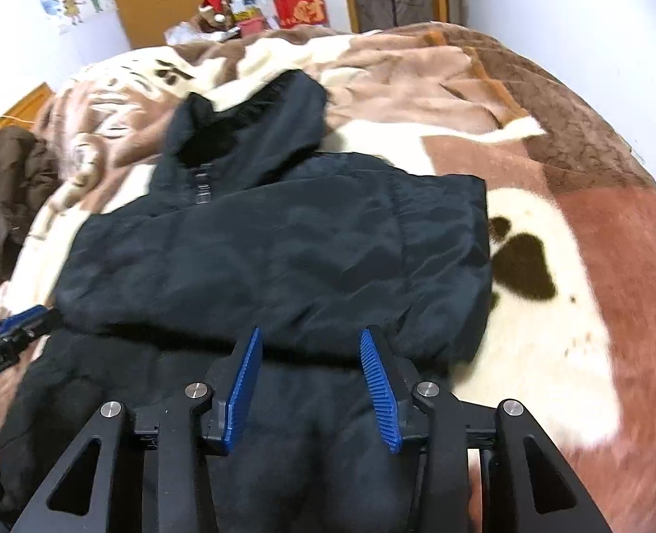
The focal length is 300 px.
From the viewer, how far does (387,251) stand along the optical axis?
0.20 m

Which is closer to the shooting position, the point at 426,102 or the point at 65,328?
the point at 65,328

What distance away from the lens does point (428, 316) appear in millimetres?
185

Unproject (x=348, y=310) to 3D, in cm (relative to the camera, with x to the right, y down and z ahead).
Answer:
(1.4, 2.9, 19.2)

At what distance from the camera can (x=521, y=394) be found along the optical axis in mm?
177

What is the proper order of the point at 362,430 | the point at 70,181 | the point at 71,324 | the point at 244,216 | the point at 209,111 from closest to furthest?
the point at 362,430 → the point at 244,216 → the point at 71,324 → the point at 209,111 → the point at 70,181

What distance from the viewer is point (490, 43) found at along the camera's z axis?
53.6 centimetres

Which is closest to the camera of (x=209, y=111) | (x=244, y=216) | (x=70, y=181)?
(x=244, y=216)

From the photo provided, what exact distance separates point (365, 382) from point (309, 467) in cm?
7.0

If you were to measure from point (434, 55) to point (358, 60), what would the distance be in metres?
0.17

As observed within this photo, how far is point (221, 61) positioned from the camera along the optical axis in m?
0.69

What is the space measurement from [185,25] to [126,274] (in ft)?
6.57

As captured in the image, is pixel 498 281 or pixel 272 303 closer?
pixel 272 303

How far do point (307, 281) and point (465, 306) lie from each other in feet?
0.36

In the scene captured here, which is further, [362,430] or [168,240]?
[168,240]

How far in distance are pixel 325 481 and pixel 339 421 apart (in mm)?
42

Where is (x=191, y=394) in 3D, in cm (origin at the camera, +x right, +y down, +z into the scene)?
(-3.7, 3.5, 6.8)

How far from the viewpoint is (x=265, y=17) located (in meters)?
1.77

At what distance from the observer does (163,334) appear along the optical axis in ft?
0.73

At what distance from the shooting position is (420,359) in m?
0.18

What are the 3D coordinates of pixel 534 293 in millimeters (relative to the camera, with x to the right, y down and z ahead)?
(185, 25, 216)

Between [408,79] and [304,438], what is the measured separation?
62.0 cm

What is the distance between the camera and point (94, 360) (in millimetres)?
225
